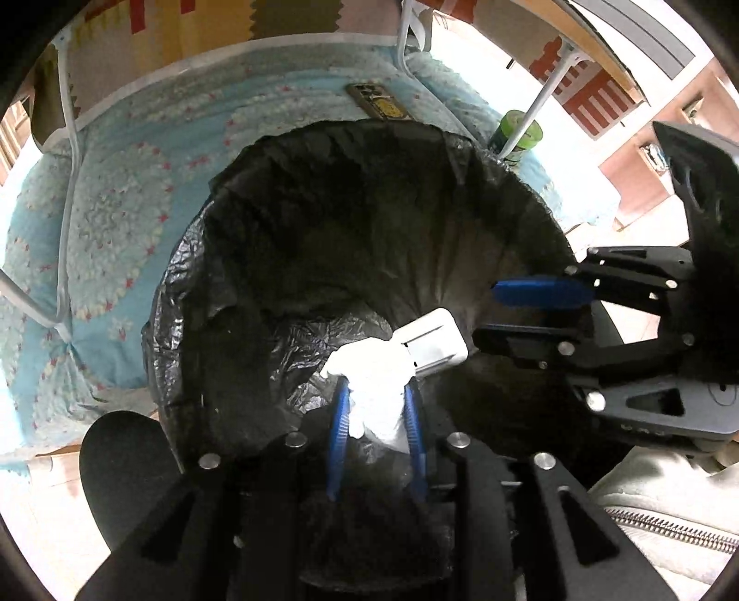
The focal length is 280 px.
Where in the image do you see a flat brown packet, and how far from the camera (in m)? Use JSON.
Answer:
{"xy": [379, 102], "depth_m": 0.344}

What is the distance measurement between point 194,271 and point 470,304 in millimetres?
182

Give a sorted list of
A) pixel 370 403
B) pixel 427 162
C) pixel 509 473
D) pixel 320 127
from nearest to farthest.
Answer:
pixel 509 473, pixel 370 403, pixel 320 127, pixel 427 162

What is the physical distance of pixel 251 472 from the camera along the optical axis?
0.215 ft

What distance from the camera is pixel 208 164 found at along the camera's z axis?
248 millimetres

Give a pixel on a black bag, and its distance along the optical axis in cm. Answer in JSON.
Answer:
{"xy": [194, 259], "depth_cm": 11.2}

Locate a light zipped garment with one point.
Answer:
(670, 518)

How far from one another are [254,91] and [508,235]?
0.373 m

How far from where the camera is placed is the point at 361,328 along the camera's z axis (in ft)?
0.701

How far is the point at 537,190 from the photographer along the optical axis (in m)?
0.413

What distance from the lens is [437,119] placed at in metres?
0.388

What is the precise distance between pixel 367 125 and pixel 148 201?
0.849 ft

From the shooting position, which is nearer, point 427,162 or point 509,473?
point 509,473

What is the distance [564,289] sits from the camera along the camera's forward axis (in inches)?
4.24

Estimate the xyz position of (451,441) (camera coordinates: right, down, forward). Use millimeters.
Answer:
(23, 38, 77)

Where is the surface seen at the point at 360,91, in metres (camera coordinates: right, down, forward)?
(-0.024, -0.345, 0.336)

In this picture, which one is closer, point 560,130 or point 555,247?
point 555,247

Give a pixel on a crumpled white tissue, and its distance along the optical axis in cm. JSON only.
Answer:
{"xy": [379, 398], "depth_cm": 10.8}

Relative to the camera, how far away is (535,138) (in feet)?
1.107

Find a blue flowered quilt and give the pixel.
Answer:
[116, 222]

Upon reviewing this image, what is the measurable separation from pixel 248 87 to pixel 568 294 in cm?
43.7

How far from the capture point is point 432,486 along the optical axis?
0.064 metres

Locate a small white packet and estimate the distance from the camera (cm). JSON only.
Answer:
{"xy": [434, 342], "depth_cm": 14.9}
